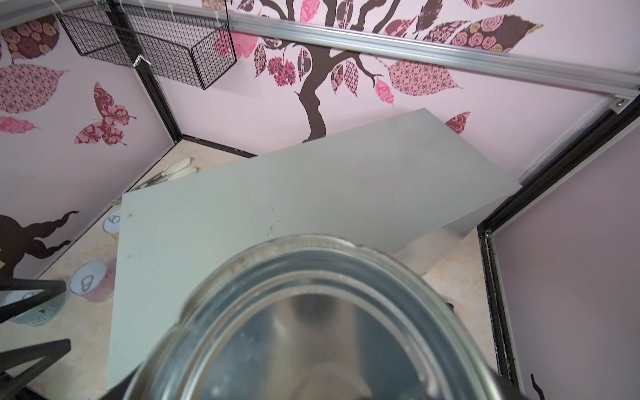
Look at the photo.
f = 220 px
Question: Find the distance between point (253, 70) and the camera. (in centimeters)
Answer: ~65.1 cm.

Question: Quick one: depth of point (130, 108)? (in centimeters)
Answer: ~75.1 cm.

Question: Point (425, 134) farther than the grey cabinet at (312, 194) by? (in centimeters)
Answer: ~8.3 cm.

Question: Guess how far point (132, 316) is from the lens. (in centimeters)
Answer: ~21.8 cm.

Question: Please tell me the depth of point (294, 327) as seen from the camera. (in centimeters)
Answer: ~7.4 cm.

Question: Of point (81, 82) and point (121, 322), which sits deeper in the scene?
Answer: Point (81, 82).

